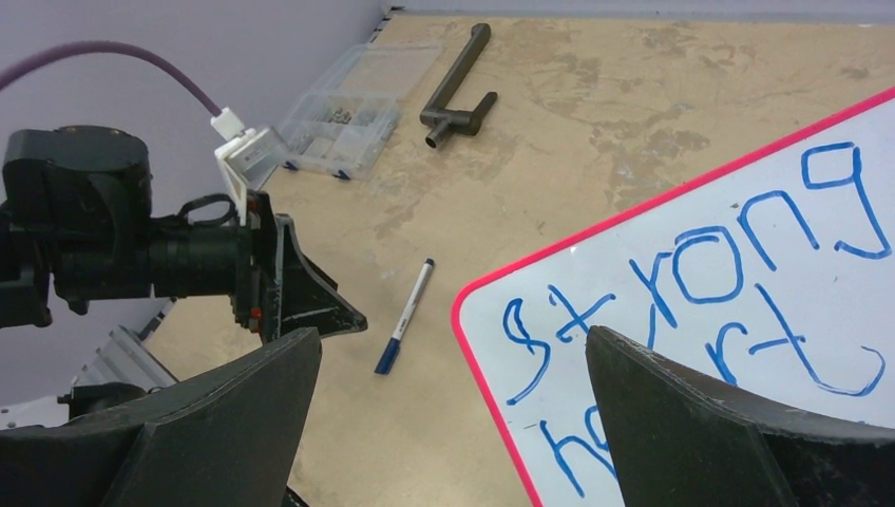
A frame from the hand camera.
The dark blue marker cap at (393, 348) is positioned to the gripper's left.
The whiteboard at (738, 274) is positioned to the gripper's right.
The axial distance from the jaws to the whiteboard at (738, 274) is 0.095 meters.
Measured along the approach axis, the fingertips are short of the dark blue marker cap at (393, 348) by 0.189 meters.
